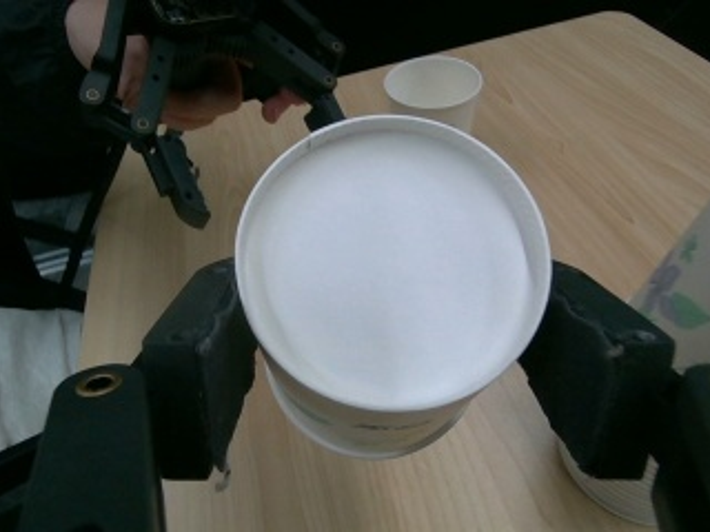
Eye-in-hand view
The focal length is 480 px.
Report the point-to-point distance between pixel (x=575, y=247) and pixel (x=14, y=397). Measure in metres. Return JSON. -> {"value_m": 0.396}
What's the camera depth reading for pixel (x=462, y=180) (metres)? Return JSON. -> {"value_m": 0.091}
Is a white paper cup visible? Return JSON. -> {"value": true}
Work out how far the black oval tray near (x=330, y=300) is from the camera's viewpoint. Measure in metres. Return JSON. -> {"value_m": null}
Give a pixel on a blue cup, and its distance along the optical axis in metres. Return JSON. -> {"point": null, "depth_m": null}
